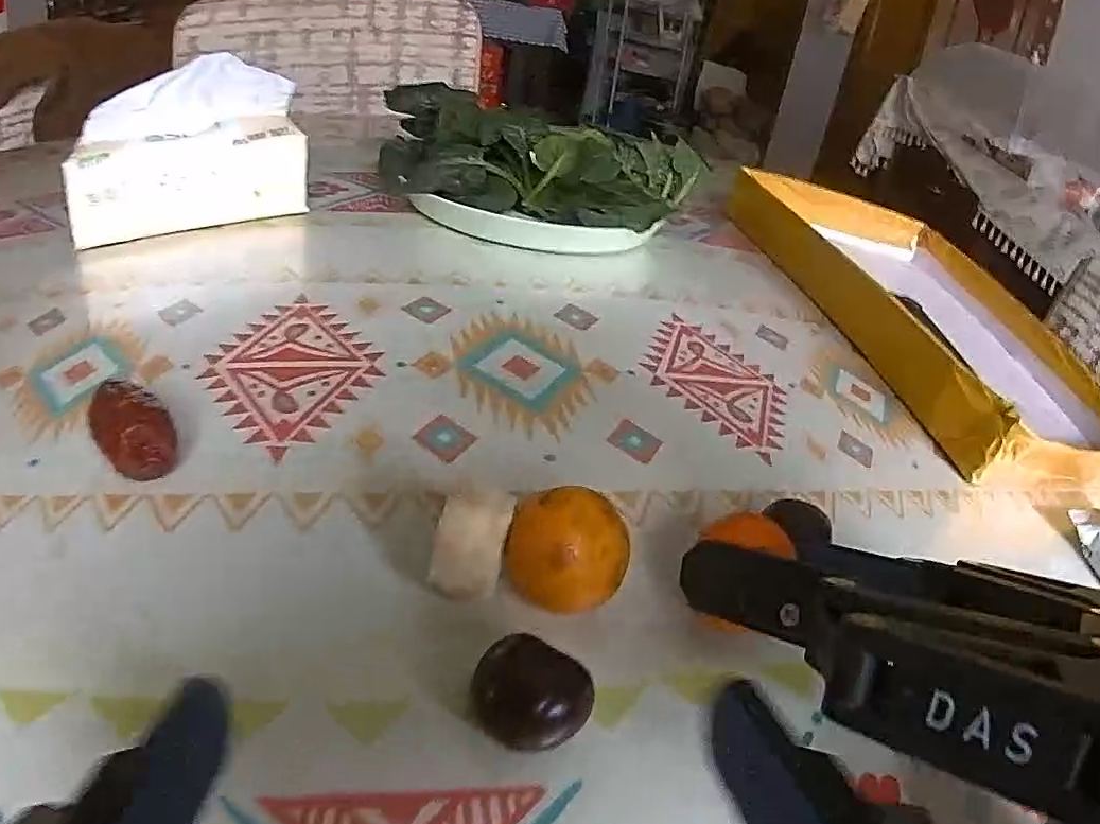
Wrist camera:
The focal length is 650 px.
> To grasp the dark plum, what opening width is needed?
28 mm
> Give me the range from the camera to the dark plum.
138 mm
